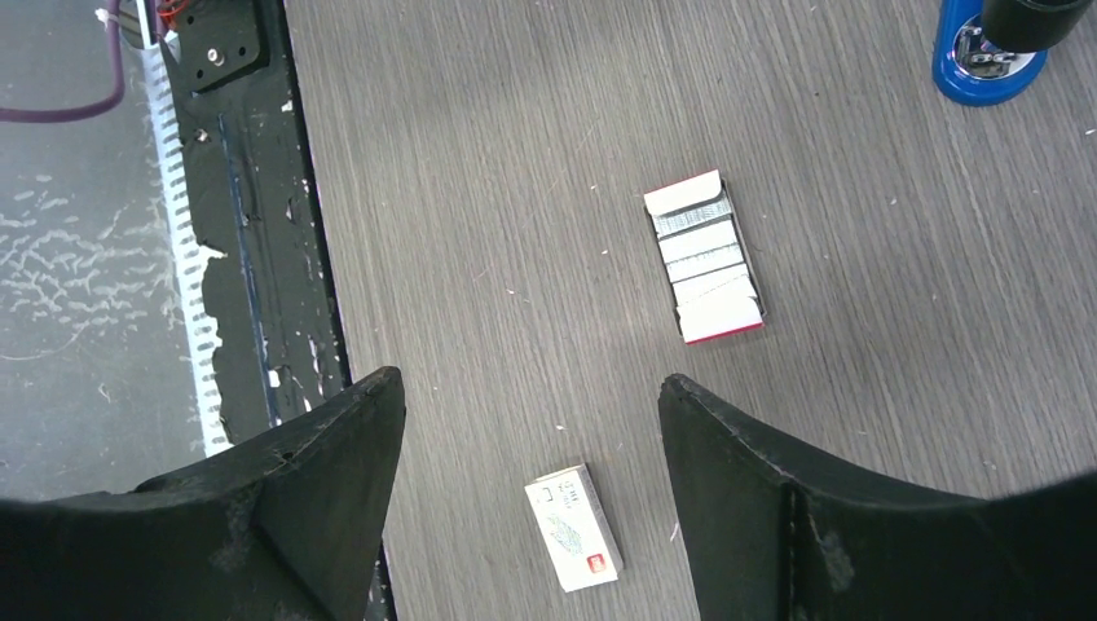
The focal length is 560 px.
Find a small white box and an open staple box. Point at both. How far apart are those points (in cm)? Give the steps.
Small white box: pixel (573, 528), depth ≈ 27.7 cm
Open staple box: pixel (705, 256), depth ≈ 26.1 cm
Difference across the image ≈ 14.6 cm
Depth difference = 27.7 - 26.1 = 1.6 cm
Straight-line distance = √(difference across the image² + depth difference²) = √(14.6² + 1.6²) = 14.7 cm
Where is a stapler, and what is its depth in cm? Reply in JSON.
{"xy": [977, 65], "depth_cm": 22.4}
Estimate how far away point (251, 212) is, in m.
0.372
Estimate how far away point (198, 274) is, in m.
0.387
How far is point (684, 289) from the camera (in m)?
0.263
